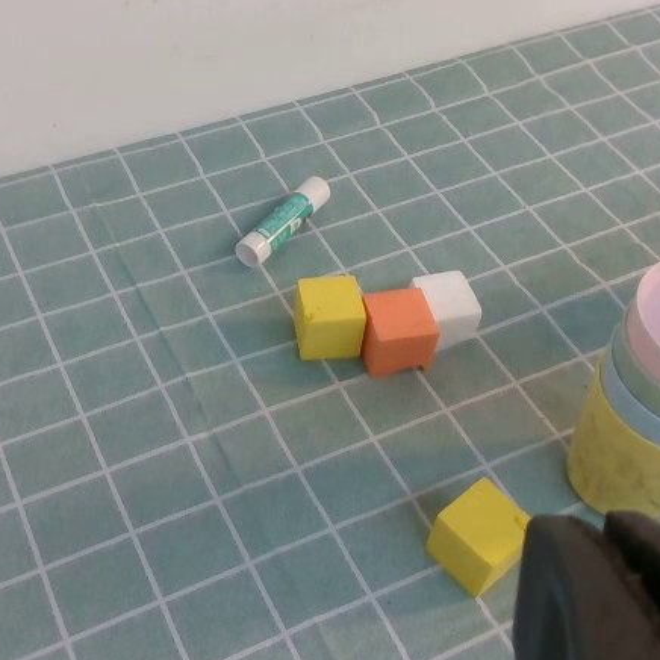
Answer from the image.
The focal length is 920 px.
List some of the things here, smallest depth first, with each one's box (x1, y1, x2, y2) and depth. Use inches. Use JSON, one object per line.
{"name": "yellow cube", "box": [427, 478, 530, 596], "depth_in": 17.0}
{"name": "orange cube", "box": [362, 288, 441, 377], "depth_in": 20.0}
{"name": "yellow cube", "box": [294, 276, 366, 360], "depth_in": 20.2}
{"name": "white cube", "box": [410, 271, 481, 351], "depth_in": 21.1}
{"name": "white and teal tube", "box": [236, 176, 330, 268], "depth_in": 22.5}

